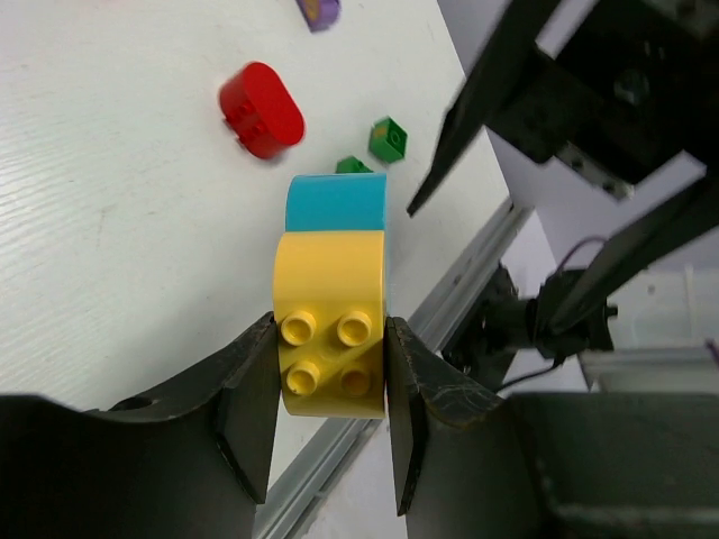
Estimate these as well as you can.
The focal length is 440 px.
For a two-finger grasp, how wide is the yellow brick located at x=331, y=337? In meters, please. 0.031 meters
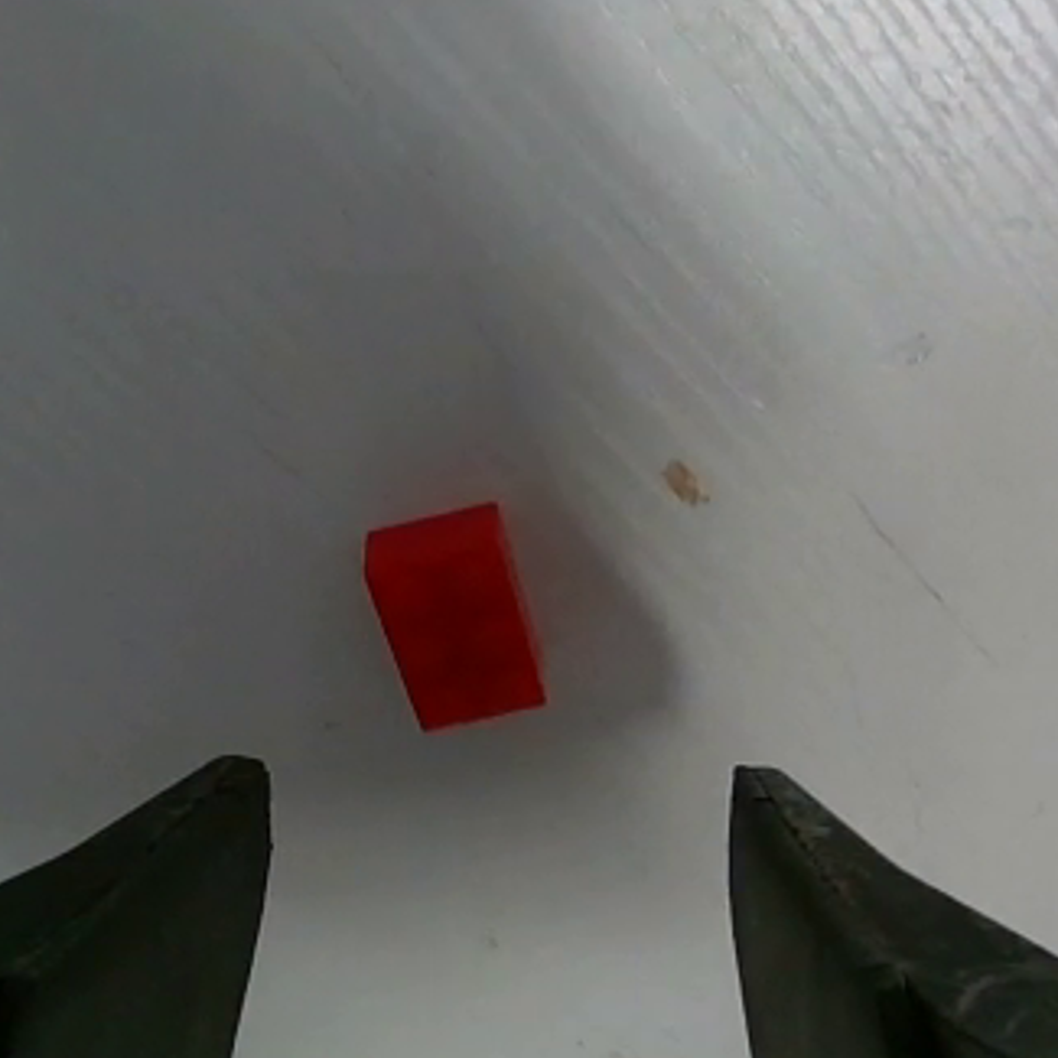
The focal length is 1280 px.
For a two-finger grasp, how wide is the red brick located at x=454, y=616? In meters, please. 0.017 meters
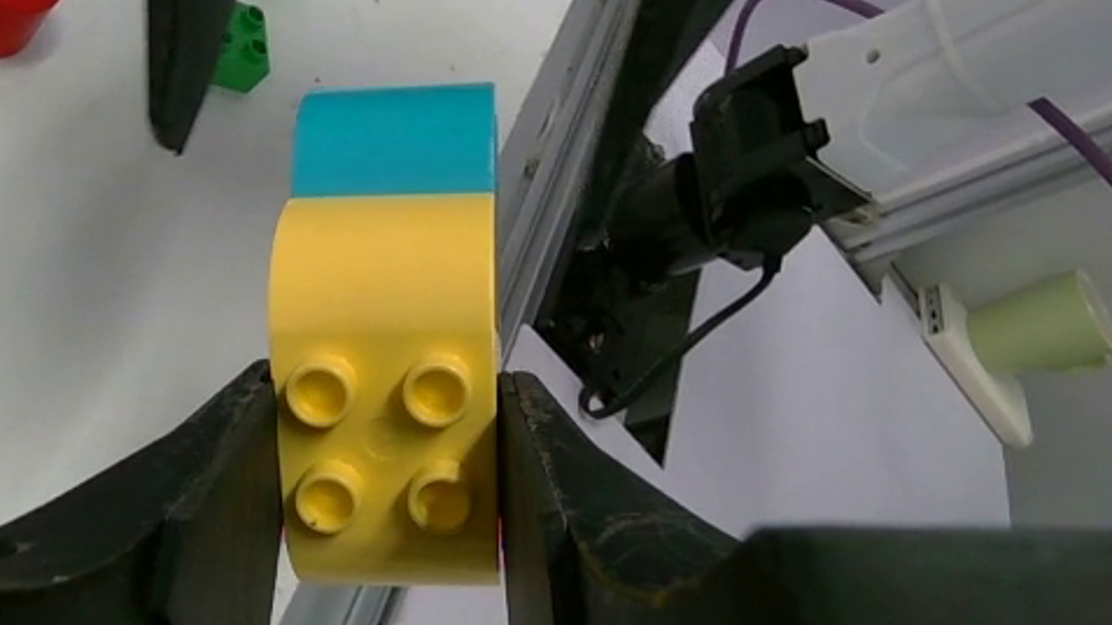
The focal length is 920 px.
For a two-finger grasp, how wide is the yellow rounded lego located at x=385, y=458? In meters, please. 0.031 meters
